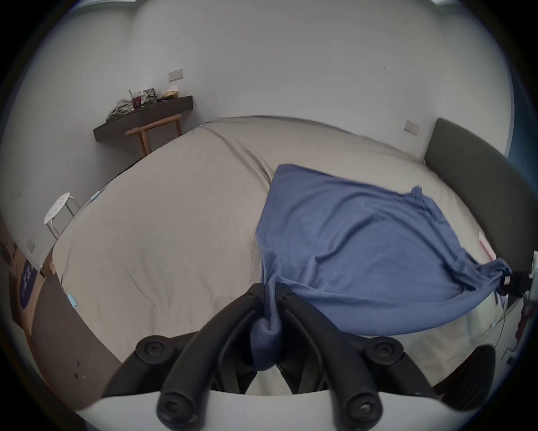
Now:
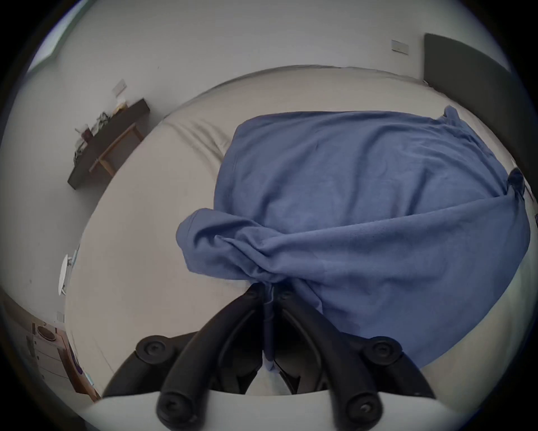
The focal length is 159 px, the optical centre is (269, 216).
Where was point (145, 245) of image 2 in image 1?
[211, 209]
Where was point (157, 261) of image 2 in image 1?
[225, 218]
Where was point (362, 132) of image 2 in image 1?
[345, 192]
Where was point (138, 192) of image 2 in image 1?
[198, 176]
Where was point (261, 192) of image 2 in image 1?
[292, 204]
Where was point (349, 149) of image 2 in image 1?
[335, 198]
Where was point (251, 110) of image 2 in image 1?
[286, 156]
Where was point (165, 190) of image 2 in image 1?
[227, 184]
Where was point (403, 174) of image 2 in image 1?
[357, 215]
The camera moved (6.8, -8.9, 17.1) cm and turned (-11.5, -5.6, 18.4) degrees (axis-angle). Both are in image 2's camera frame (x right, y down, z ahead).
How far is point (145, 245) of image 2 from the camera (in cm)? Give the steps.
Match in image 1: (211, 209)
Lens distortion: too large to triangulate
Depth: about 17.6 cm
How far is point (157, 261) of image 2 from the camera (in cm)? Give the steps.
Match in image 1: (225, 218)
Lens distortion: too large to triangulate
Depth: about 15.5 cm
